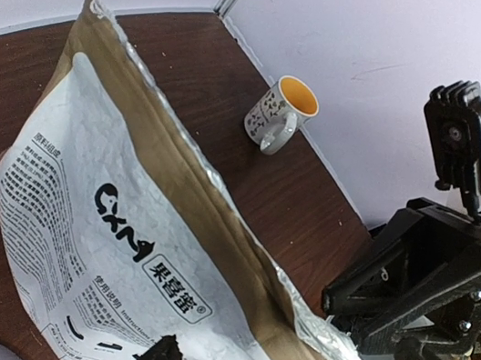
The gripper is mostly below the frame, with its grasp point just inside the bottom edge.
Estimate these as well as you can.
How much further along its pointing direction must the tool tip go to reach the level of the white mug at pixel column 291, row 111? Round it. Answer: Roughly 17 inches
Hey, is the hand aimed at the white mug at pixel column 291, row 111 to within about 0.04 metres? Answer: Yes
